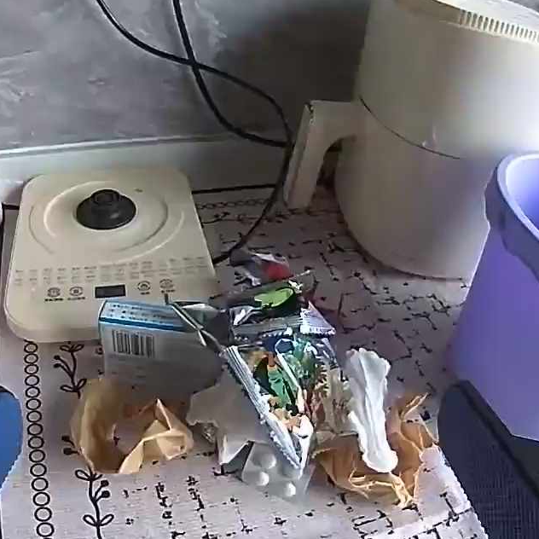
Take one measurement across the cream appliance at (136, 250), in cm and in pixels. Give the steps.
True size ~ 17.1 cm
Opposite edges: (9, 261), (207, 245)
Apparent size = sqrt((207 - 9)**2 + (261 - 245)**2) = 199 px
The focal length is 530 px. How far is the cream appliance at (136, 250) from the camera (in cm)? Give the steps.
Depth = focal length * true size / apparent size = 530 * 17.1 / 199 = 45.5 cm
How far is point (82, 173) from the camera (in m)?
0.54
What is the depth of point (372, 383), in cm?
28.6
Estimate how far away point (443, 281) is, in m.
0.49
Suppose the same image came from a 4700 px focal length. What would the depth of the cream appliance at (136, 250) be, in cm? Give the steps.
Depth = focal length * true size / apparent size = 4700 * 17.1 / 199 = 403.9 cm
